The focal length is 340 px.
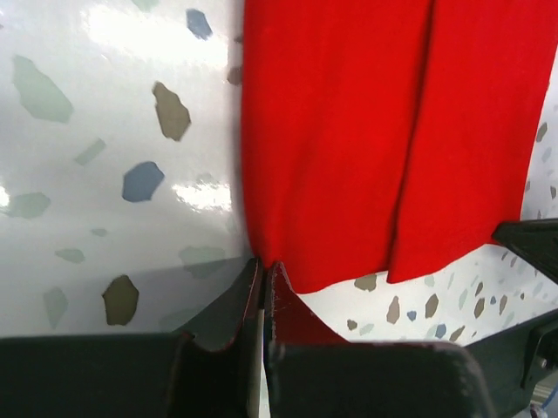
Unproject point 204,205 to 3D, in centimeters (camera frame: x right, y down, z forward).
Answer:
(-3.1, -0.3, 13.2)

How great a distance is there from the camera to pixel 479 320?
0.937ft

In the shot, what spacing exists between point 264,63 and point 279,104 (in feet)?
0.05

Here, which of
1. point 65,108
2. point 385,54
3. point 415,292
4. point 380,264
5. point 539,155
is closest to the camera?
point 65,108

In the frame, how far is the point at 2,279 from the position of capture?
0.10 meters

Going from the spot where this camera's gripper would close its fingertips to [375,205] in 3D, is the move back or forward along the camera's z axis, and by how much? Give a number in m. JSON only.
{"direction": "forward", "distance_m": 0.024}

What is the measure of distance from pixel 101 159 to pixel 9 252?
0.04 m

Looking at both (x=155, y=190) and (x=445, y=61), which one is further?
(x=445, y=61)

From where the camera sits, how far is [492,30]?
18.4 cm

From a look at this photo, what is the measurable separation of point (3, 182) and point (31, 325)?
4.8 centimetres

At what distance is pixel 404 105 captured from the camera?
0.17 meters

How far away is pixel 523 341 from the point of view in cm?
34.6

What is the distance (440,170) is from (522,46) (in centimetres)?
9.5

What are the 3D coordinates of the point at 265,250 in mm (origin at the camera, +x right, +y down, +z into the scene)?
(-8, 16, 143)

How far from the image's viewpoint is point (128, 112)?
0.11 meters

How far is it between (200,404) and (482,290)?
0.29 meters

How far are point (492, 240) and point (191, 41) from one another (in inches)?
9.48

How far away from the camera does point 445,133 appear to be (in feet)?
0.61

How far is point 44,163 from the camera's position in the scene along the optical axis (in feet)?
0.34

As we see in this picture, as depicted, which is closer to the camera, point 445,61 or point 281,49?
point 281,49

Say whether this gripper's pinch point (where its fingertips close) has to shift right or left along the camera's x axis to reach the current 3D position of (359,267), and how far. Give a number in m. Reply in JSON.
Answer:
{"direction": "right", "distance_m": 0.048}

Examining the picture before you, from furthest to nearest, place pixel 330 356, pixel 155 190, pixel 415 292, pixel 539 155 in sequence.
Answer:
pixel 539 155
pixel 415 292
pixel 155 190
pixel 330 356

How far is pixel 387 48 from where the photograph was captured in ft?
0.50

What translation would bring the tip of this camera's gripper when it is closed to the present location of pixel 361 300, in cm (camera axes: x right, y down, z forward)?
(5.3, 2.7, 4.8)

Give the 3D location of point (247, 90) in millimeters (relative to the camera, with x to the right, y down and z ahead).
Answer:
(-14, -45, 125)

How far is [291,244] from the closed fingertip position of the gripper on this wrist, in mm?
15

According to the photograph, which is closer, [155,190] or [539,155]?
[155,190]
